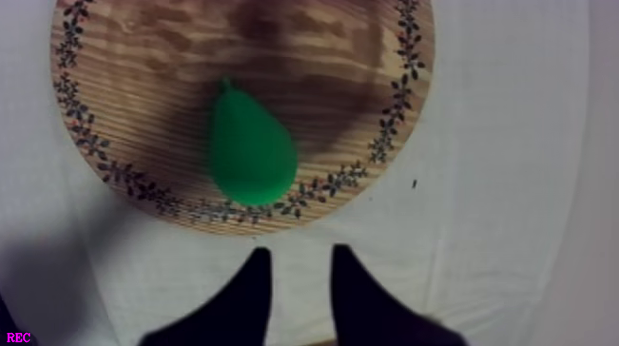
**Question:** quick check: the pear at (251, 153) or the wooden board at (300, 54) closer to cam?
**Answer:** The pear

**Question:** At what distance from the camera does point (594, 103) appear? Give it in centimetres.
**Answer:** About 33.3 cm

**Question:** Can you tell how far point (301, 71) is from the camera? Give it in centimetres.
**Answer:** About 27.1 cm

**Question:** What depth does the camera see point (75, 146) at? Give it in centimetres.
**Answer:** About 25.2 cm

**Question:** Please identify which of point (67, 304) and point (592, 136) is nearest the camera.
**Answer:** Point (67, 304)

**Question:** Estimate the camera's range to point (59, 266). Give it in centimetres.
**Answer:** About 27.8 cm

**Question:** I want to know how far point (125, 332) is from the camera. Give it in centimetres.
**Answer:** About 31.1 cm

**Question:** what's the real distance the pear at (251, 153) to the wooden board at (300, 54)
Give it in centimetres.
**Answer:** About 9.1 cm

